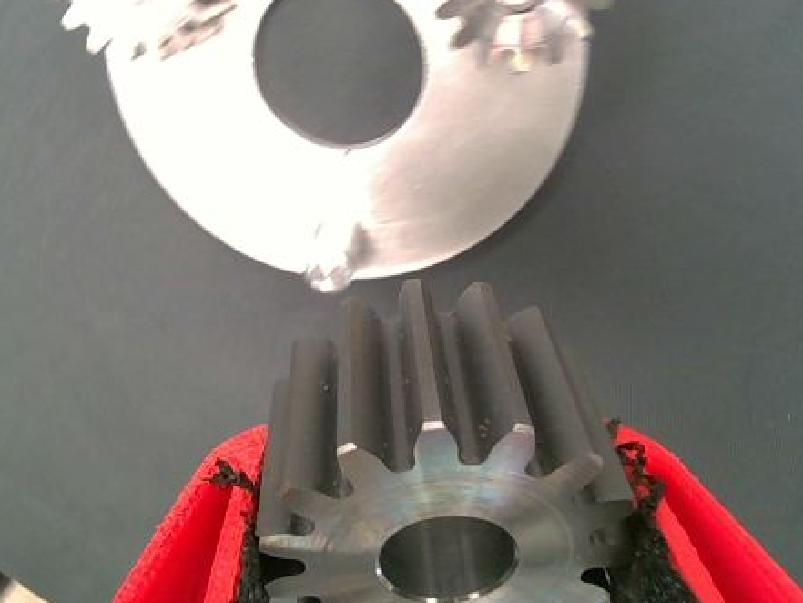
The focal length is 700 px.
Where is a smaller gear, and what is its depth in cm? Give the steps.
Pixel: (436, 469)
Endpoints: (266, 455), (617, 484)
Apparent span = sqrt((617 - 266)**2 + (484 - 455)**2) = 352 px
Real span ~ 3.9 cm
Distance = focal length * real span / apparent span = 700 * 3.9 / 352 = 7.8 cm
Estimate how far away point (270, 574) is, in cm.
7.9
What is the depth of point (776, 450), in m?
0.253
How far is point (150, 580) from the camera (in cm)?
6.5
